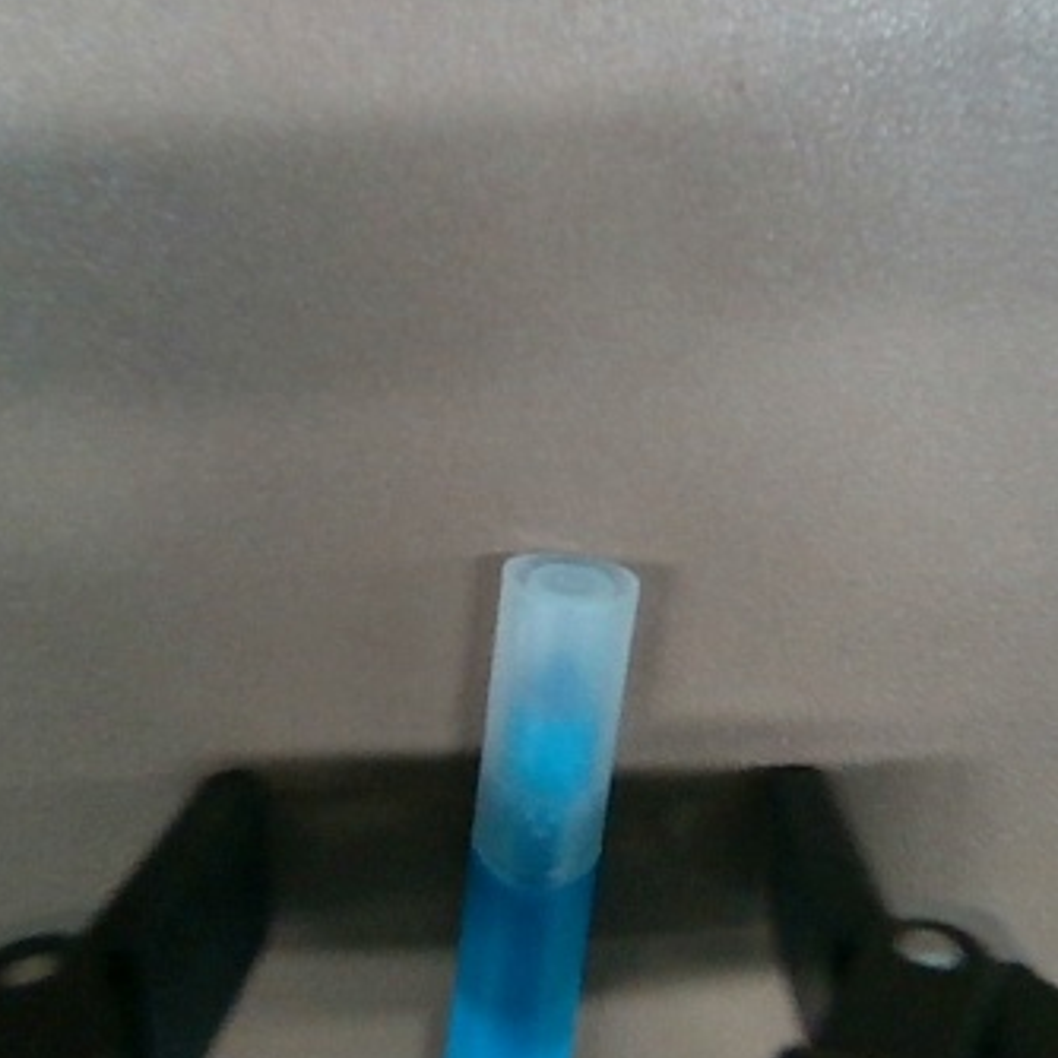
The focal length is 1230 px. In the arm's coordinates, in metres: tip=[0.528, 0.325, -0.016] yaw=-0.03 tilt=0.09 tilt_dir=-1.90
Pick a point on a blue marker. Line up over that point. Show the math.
Blue marker: pixel (543, 879)
Where the gripper would land: (516, 819)
Offset right in the image ≈ 0.006 m
Offset up in the image ≈ 0.009 m (as if seen from straight overhead; perspective puts the point's pixel below the landing spot)
Image right, in the arm's axes = (cos(yaw), sin(yaw)) = (cos(-0.03), sin(-0.03)) = (1.000, -0.030)
Image up, in the arm's axes = (-sin(yaw), cos(yaw)) = (0.030, 1.000)
Move = offset right × image right + offset up × image up = 0.006 × (1.000, -0.030) + 0.009 × (0.030, 1.000) = (0.006, 0.009) m
Target = tip + move = (0.528, 0.325) + (0.006, 0.009) = (0.534, 0.334) m
Distance to move = √(0.006² + 0.009²) = 0.011 m
Lined up before moving (within 0.02 m)? 0.011 < 0.02, so yes
